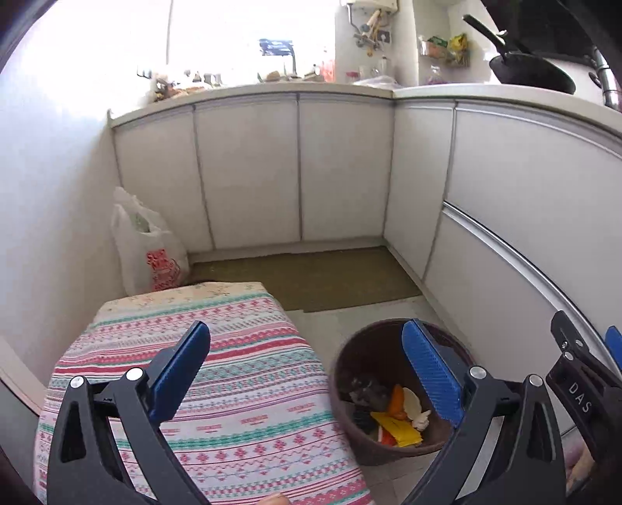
1. Which one is deeper in the image, the spot at pixel <243, 256> or the spot at pixel <434, 97>?
The spot at pixel <243, 256>
2. Which one is deeper in the image, the spot at pixel <336, 380> or the spot at pixel <254, 65>?
The spot at pixel <254, 65>
3. Which one is deeper in the image, the spot at pixel <368, 113> or the spot at pixel <376, 276>?
The spot at pixel <376, 276>
4. What's the camera depth reading for the spot at pixel <284, 282>? In cm, please. Roughly is fine. Don't use digits.
One hundred centimetres
5. The spot at pixel <376, 276> is how far from the spot at pixel <368, 113>? In cm, please. Roughly is fine. Don't use digits.
Seventy-one centimetres
